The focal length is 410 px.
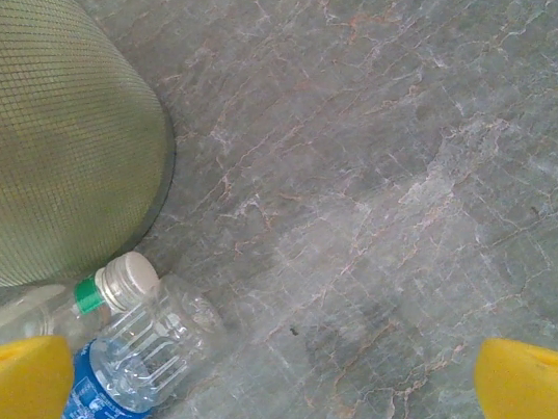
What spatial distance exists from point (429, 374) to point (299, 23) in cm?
29.9

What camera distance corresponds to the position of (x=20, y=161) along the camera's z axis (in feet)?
0.642

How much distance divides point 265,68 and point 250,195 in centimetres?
11.7

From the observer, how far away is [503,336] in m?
0.264

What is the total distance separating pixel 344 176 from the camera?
314 millimetres

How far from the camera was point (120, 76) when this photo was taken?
28.4cm

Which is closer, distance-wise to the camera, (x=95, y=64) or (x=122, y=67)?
(x=95, y=64)

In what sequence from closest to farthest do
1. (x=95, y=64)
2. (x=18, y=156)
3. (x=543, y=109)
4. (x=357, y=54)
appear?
(x=18, y=156)
(x=95, y=64)
(x=543, y=109)
(x=357, y=54)

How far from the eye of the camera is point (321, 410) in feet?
0.915

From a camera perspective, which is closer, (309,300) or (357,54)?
(309,300)

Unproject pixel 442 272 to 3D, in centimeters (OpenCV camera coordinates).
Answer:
(11.2, 4.4, 28.2)

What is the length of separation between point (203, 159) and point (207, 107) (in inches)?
1.94

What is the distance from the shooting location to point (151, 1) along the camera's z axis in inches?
15.97

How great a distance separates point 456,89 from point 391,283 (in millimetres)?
156

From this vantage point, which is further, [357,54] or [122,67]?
[357,54]

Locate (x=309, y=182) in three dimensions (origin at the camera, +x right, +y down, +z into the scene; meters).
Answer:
(0.024, -0.021, 0.320)

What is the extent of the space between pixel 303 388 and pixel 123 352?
0.409 ft

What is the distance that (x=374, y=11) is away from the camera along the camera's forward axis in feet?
1.123

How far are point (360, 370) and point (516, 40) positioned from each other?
27.2 cm

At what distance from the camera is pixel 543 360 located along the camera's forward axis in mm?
81

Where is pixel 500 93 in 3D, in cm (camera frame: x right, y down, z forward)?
(16.5, -8.7, 30.1)

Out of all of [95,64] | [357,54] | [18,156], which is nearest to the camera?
[18,156]

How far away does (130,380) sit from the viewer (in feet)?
0.845
